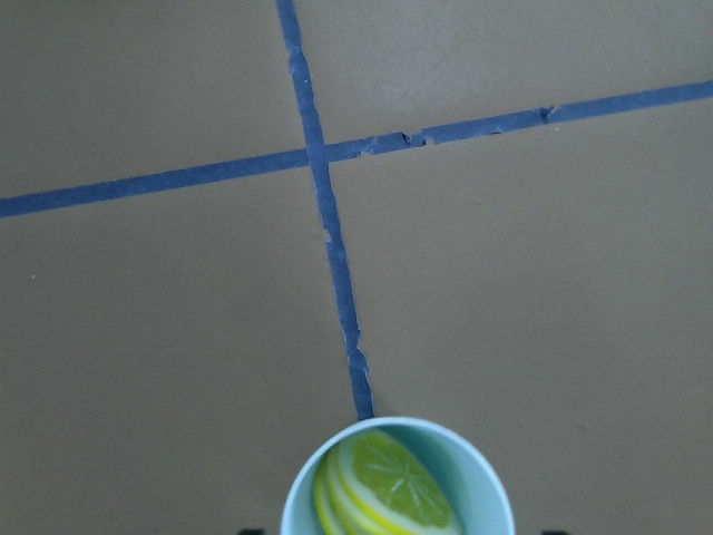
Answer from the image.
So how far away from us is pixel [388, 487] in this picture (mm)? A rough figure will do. 226
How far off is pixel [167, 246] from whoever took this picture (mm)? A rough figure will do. 262
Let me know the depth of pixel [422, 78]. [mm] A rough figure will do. 283
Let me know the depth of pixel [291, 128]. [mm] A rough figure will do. 275
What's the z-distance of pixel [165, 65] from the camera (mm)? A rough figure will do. 275
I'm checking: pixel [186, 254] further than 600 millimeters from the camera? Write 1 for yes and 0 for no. 0
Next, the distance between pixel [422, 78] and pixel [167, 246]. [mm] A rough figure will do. 163
